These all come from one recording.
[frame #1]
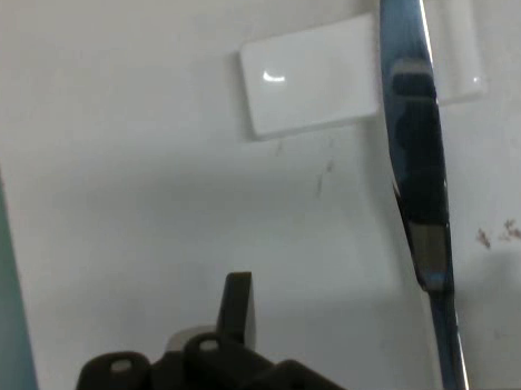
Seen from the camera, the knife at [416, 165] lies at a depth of 21 centimetres.
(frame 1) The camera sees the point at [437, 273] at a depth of 21 centimetres.
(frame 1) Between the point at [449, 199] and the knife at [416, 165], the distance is 2 centimetres.
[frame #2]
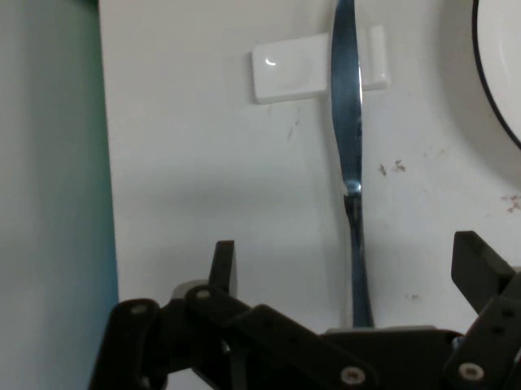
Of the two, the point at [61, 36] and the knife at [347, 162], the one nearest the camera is the knife at [347, 162].
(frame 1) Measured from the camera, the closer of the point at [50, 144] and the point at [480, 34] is the point at [480, 34].
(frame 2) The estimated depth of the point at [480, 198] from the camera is 26 centimetres.
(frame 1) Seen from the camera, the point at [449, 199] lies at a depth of 22 centimetres.
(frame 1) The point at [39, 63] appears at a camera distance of 25 centimetres.
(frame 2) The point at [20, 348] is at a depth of 40 centimetres.
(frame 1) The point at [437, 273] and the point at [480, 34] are 8 centimetres apart.
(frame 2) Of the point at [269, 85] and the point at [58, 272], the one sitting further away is the point at [58, 272].
